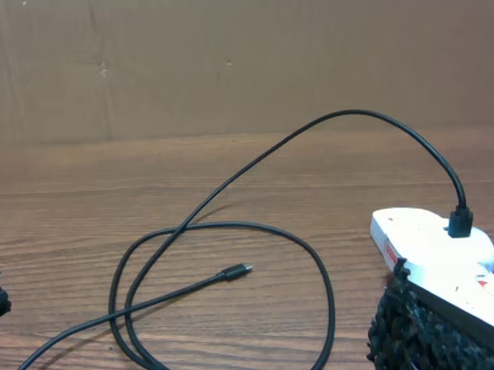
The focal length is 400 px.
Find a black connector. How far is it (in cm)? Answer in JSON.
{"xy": [460, 219], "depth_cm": 28.2}
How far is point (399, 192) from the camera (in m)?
0.450
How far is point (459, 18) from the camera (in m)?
0.552
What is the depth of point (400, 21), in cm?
55.7
